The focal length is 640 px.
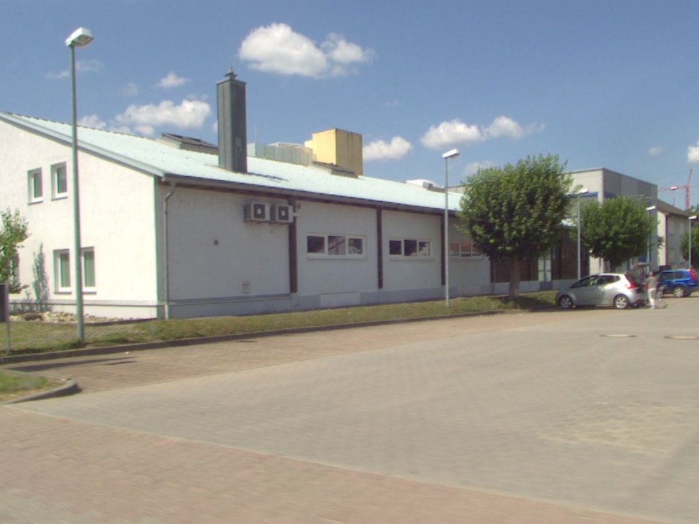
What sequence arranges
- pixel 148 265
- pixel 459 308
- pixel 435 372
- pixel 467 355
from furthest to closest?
pixel 459 308 → pixel 148 265 → pixel 467 355 → pixel 435 372

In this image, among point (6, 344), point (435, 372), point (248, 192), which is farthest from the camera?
point (248, 192)

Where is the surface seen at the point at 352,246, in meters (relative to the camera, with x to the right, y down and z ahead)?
(0.13, -0.61, 26.33)

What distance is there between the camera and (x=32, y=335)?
14.0 metres

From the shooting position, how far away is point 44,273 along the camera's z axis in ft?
72.0

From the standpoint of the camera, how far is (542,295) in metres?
34.7

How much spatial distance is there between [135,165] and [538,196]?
16.4 metres

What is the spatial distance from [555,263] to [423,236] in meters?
15.8

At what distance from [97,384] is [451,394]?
4.76 m

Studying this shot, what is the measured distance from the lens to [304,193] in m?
21.6

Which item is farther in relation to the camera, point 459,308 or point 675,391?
point 459,308

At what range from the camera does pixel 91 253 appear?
76.4ft

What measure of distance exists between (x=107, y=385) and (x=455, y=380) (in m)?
4.68

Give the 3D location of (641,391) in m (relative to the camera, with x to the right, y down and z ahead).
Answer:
(3.54, 1.52, 7.72)

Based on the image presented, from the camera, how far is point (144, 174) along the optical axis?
1822 centimetres

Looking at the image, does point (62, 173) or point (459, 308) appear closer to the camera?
point (62, 173)

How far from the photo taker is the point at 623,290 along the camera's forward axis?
2830 centimetres

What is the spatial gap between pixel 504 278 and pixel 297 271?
16.6 metres

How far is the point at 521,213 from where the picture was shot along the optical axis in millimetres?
27491

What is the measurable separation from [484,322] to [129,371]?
14288mm

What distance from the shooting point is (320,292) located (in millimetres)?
23090

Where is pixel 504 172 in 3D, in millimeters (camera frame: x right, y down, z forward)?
(7206, -3962, 29817)

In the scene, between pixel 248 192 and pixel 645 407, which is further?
pixel 248 192
